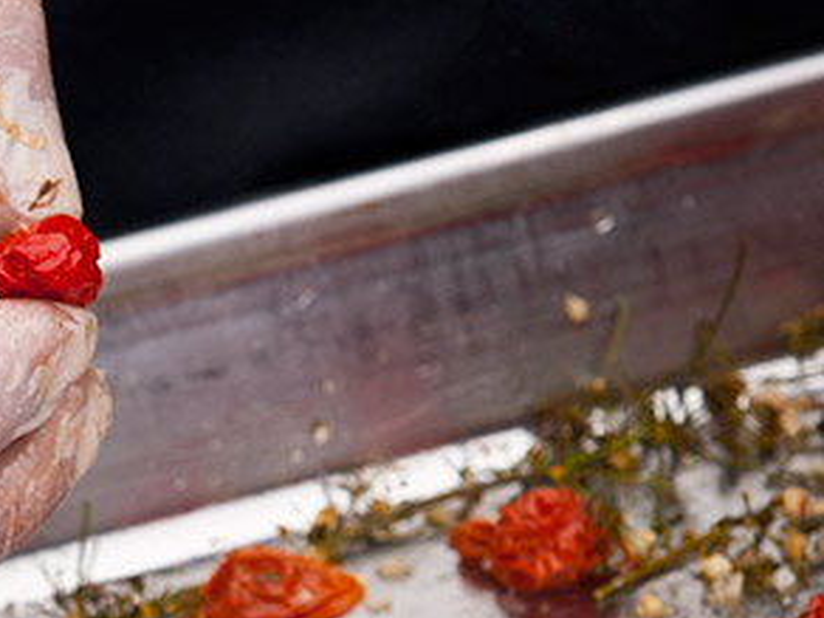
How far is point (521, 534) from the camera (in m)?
0.930
